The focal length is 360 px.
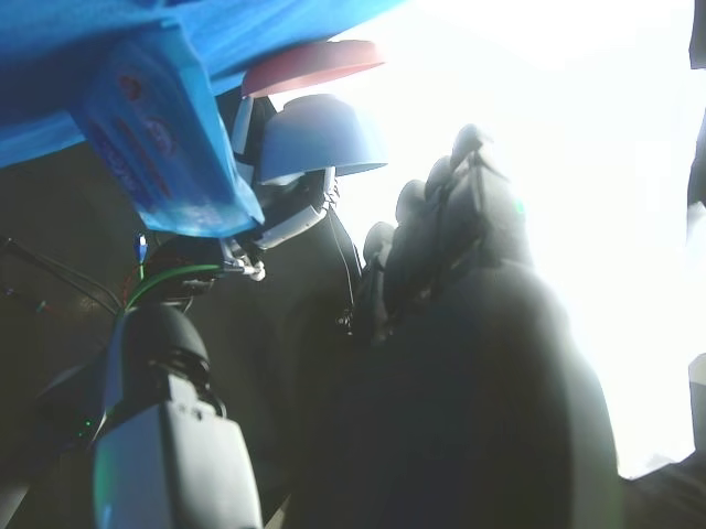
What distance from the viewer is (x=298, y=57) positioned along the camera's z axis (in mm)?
309

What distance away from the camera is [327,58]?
0.996 ft
